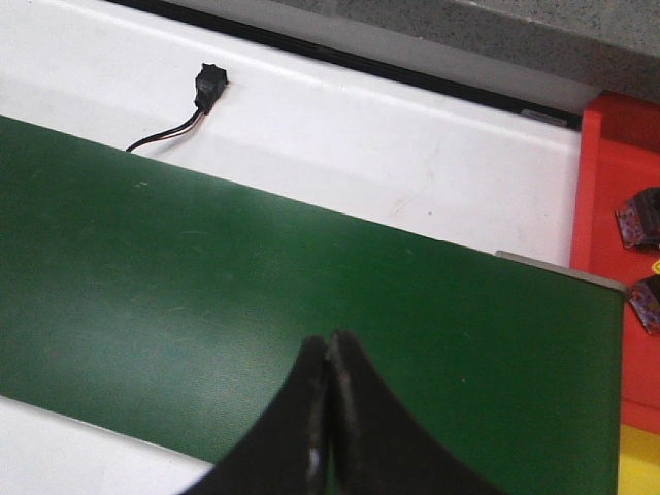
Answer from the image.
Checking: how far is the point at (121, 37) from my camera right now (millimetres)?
447
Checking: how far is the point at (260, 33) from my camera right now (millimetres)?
447
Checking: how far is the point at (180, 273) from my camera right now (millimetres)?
280
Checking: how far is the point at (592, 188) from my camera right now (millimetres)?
364
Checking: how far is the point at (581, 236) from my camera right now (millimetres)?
347
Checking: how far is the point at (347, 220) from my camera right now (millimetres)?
299
